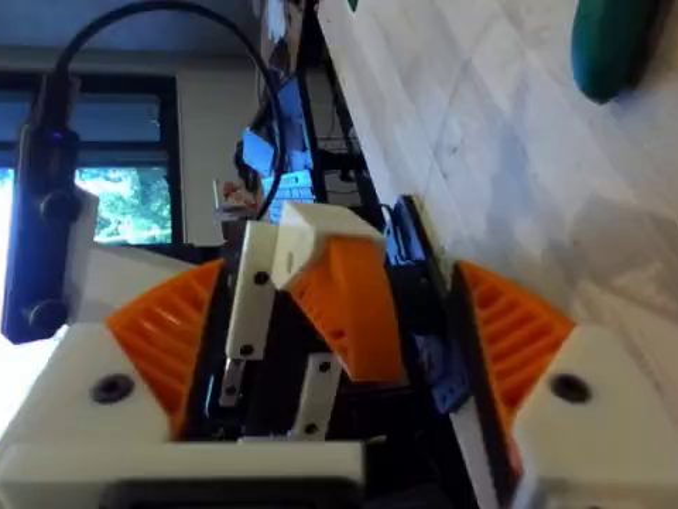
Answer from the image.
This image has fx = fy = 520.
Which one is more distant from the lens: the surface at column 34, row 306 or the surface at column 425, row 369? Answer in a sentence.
The surface at column 425, row 369 is the farther one.
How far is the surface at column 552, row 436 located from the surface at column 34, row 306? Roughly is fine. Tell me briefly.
279mm
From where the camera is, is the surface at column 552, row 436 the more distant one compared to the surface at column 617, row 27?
No.
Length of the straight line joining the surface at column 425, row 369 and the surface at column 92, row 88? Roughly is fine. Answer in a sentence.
I'd say 2409mm.
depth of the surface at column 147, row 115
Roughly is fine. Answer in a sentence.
That's 2415mm.
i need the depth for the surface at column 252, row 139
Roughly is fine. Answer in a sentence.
It's roughly 936mm from the lens.
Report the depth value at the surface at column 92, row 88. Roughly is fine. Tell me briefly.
2356mm.
